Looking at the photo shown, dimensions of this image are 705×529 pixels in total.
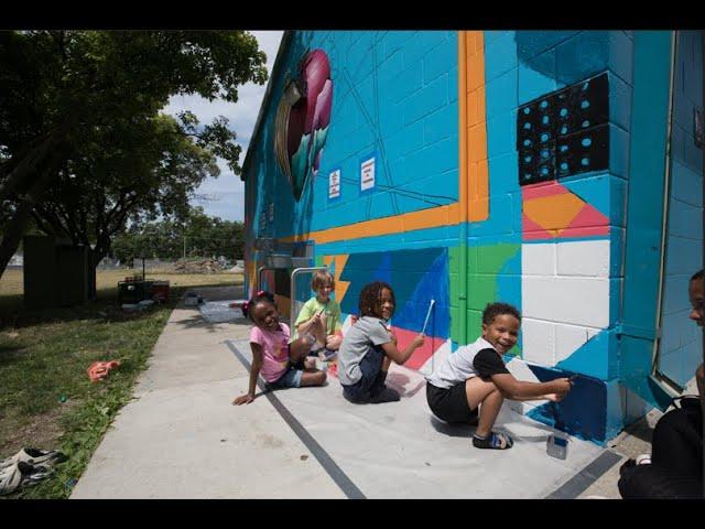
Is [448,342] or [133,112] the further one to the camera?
[133,112]

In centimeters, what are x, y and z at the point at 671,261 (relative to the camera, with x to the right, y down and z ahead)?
(250, -2, 284)

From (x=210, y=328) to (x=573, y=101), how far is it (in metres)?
7.01

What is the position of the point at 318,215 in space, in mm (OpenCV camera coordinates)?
(-580, -846, 6250)

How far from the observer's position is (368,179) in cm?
470

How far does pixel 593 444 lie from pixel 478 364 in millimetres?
948

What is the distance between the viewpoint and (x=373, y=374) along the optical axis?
9.96 ft

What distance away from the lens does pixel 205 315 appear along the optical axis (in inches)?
360

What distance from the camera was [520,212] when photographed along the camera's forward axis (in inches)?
108

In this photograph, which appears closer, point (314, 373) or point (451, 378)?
point (451, 378)

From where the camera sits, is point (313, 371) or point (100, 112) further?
point (100, 112)

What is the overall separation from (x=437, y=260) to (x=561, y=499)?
2.17 metres

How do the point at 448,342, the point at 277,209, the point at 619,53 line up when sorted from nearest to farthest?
the point at 619,53 < the point at 448,342 < the point at 277,209

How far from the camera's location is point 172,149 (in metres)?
13.8

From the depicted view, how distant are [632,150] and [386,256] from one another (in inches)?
101

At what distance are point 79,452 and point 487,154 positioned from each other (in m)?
3.73

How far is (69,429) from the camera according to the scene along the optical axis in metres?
2.92

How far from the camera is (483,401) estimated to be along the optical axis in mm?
2299

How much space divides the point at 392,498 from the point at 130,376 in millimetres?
3592

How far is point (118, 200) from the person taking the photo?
16875mm

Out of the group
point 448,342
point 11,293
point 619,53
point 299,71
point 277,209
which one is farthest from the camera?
point 11,293

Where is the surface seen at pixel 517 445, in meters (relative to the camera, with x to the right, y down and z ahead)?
(1.07, 1.17, 2.35)

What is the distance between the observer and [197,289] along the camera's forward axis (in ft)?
60.5
